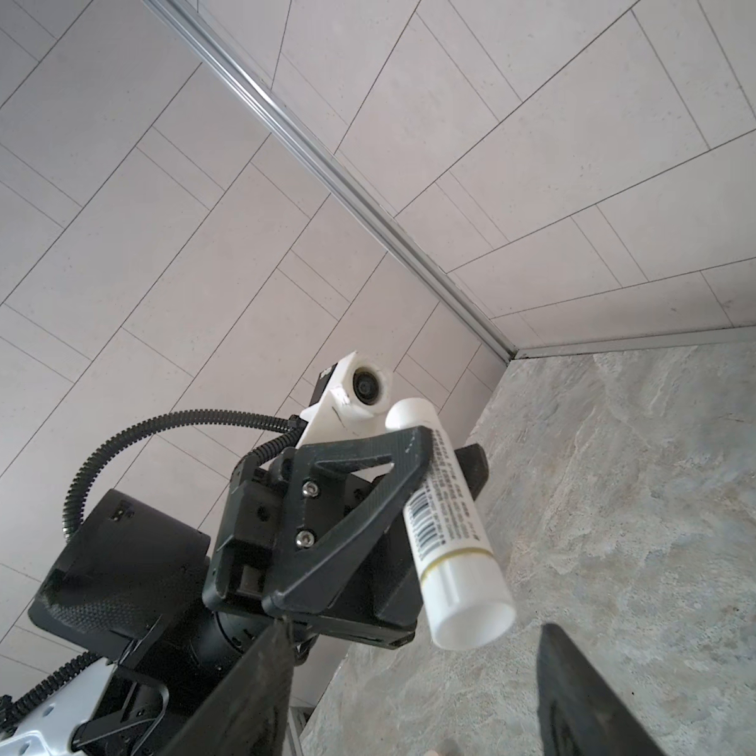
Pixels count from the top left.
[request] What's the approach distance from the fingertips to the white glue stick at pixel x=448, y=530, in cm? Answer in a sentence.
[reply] Only counting the approach direction, the white glue stick at pixel x=448, y=530 is forward of the fingertip plane by 4.0 cm.
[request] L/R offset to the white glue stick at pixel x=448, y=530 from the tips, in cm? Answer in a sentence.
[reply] The lateral shift required before the jaws line up with the white glue stick at pixel x=448, y=530 is 1.5 cm right.
